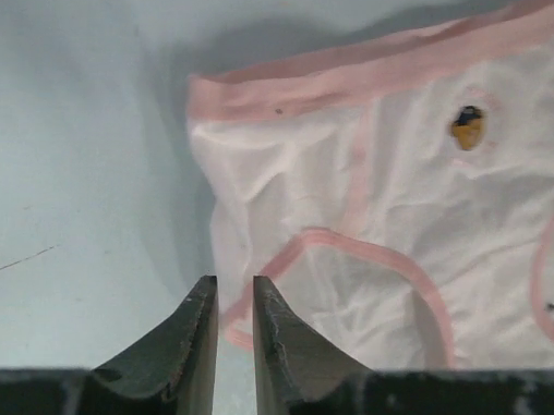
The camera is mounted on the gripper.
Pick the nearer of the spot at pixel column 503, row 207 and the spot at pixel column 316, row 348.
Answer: The spot at pixel column 316, row 348.
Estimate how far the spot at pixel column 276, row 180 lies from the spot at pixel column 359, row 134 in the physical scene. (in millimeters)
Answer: 44 mm.
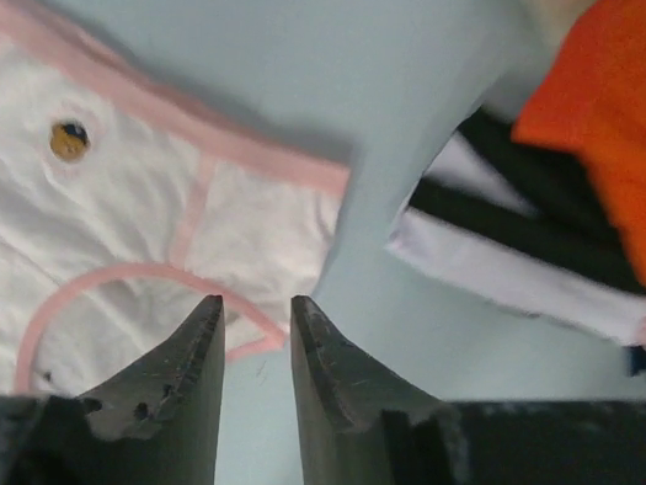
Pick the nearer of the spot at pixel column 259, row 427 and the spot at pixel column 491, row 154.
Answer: The spot at pixel column 491, row 154.
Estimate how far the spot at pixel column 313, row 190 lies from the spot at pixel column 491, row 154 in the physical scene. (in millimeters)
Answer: 88 mm.
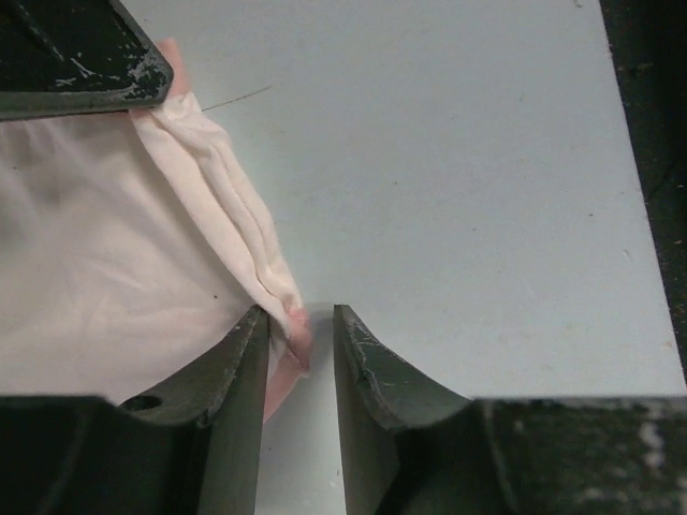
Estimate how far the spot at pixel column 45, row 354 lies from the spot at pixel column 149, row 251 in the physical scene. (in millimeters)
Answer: 60 mm.
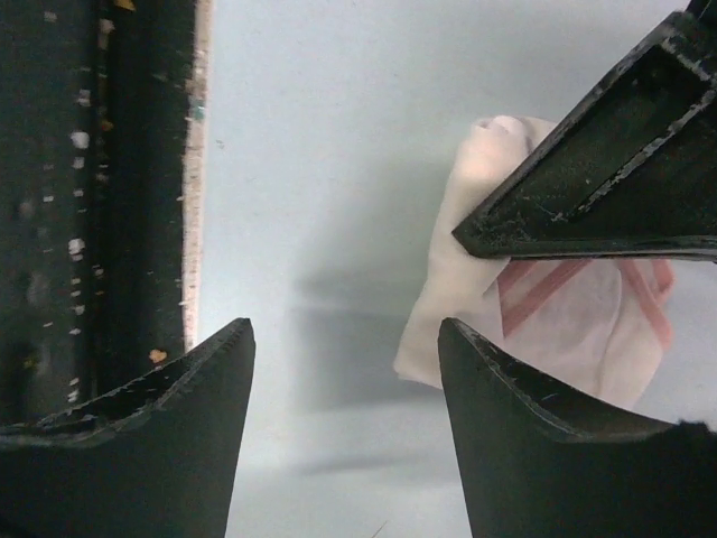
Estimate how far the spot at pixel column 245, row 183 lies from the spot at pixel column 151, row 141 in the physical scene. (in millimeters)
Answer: 33 mm.
